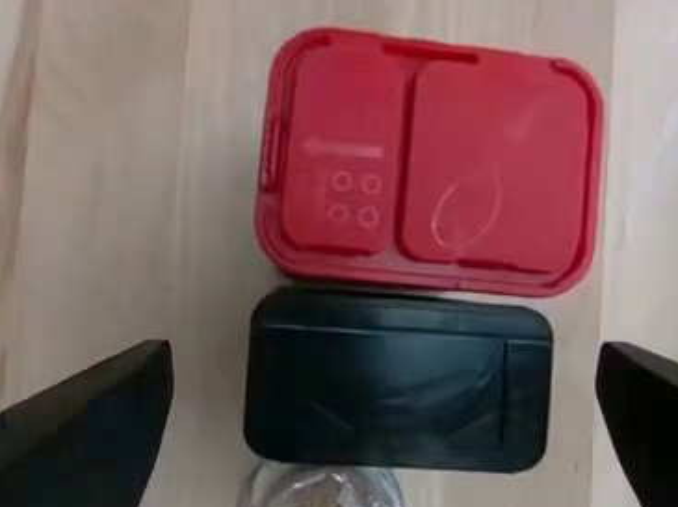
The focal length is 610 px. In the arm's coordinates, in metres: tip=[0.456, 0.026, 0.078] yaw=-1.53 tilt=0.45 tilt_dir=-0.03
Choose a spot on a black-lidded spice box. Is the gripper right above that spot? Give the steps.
Black-lidded spice box: at (402, 379)
Going straight down, the gripper lands at: (386, 361)
Gap right in the picture ≈ 0.003 m
Gap up in the picture ≈ -0.004 m
Picture right, in the arm's axes = (cos(yaw), sin(yaw)) = (cos(-1.53), sin(-1.53)) = (0.041, -0.999)
Picture up, in the arm's axes = (-sin(yaw), cos(yaw)) = (0.999, 0.041)
Move = gap right · picture right + gap up · picture up = 0.003 · (0.041, -0.999) + (-0.004) · (0.999, 0.041) = (-0.004, -0.003) m
Target = tip + move = (0.456, 0.026) + (-0.004, -0.003) = (0.452, 0.023) m
Distance to move = √((-0.004)² + (-0.003)²) = 0.005 m
Lined up (within 0.02 m)? 0.005 < 0.02, so yes
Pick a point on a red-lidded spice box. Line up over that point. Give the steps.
Red-lidded spice box: at (431, 158)
Going straight down, the gripper lands at: (386, 361)
Gap right in the picture ≈ 0.009 m
Gap up in the picture ≈ 0.037 m
Picture right, in the arm's axes = (cos(yaw), sin(yaw)) = (cos(-1.53), sin(-1.53)) = (0.041, -0.999)
Picture up, in the arm's axes = (-sin(yaw), cos(yaw)) = (0.999, 0.041)
Move = gap right · picture right + gap up · picture up = 0.009 · (0.041, -0.999) + 0.037 · (0.999, 0.041) = (0.037, -0.007) m
Target = tip + move = (0.456, 0.026) + (0.037, -0.007) = (0.493, 0.019) m
Distance to move = √(0.037² + (-0.007)²) = 0.038 m
Lined up already (within 0.02 m)? 0.038 ≥ 0.02, so no
